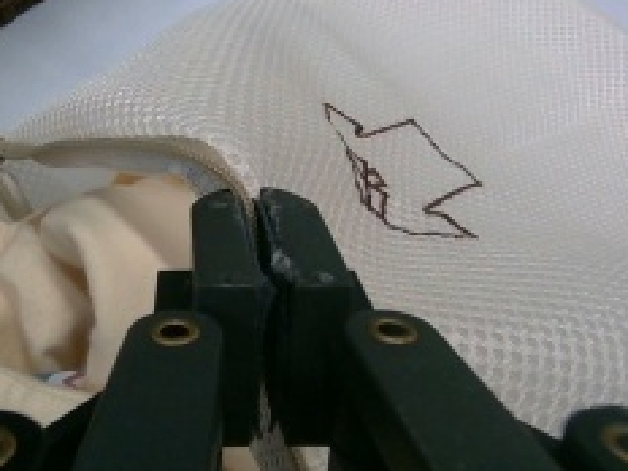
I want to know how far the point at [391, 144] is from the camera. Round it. 28 centimetres.
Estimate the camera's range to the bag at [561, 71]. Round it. Its depth is about 32 centimetres.
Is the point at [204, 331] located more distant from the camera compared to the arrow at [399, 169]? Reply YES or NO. NO
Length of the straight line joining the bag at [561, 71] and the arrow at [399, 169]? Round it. Estimated: 11 centimetres.
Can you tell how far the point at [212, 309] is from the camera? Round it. Approximately 8 centimetres.
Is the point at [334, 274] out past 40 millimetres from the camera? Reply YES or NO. YES
